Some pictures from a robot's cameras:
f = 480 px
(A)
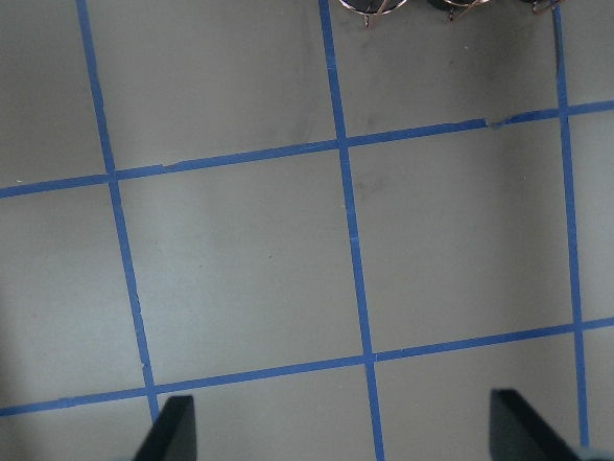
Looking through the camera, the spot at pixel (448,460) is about 561 mm away.
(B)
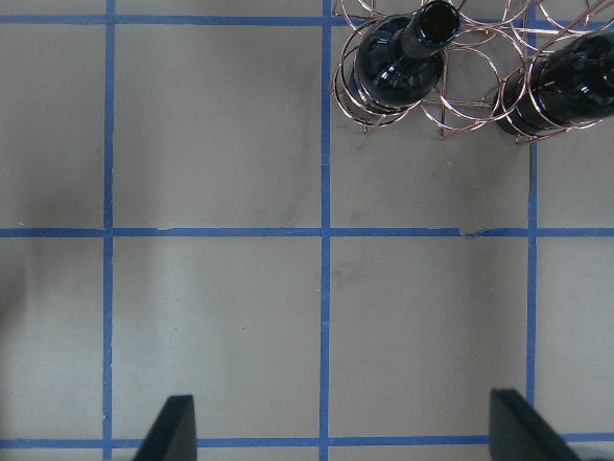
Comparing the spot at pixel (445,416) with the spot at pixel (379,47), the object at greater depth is the spot at pixel (445,416).
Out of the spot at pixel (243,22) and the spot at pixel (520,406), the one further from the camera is the spot at pixel (243,22).
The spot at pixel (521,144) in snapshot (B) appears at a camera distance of 543 mm.
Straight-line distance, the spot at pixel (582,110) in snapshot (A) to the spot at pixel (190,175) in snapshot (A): 419 mm.
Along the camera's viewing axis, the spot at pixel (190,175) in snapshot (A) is 505 mm out.
